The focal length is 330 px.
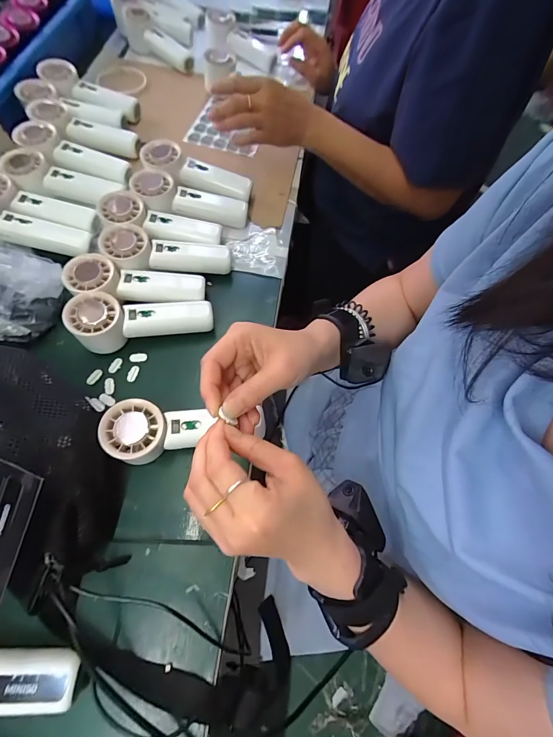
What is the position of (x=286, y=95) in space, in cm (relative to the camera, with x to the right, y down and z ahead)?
(1.4, -39.6, 47.5)

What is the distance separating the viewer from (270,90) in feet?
1.52

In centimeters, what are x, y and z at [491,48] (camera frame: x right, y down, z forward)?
(23.9, -35.6, 36.5)

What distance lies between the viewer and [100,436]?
0.31 m

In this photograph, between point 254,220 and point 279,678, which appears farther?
point 254,220

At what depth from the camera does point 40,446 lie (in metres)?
0.27

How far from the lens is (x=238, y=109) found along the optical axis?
46.1 centimetres

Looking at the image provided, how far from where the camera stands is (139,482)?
0.34 meters

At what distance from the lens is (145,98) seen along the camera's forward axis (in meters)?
0.64

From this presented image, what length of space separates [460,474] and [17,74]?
2.608 feet

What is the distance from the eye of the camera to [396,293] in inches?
15.20

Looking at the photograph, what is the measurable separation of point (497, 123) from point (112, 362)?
1.962ft

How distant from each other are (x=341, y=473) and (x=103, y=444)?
26.5 centimetres

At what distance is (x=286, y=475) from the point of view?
8.58 inches

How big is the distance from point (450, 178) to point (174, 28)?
0.62 meters

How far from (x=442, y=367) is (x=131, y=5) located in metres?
0.91

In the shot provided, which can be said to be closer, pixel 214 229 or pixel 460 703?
pixel 460 703

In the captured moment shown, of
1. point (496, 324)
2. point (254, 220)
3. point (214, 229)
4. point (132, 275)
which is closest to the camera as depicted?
point (496, 324)

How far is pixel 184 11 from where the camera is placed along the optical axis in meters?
0.68

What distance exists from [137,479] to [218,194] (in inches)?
15.35

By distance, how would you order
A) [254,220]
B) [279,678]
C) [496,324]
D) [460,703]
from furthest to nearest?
[254,220], [279,678], [460,703], [496,324]

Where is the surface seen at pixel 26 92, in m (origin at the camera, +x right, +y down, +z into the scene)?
(-0.387, -0.427, 0.505)

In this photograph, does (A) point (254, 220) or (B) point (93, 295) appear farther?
(A) point (254, 220)
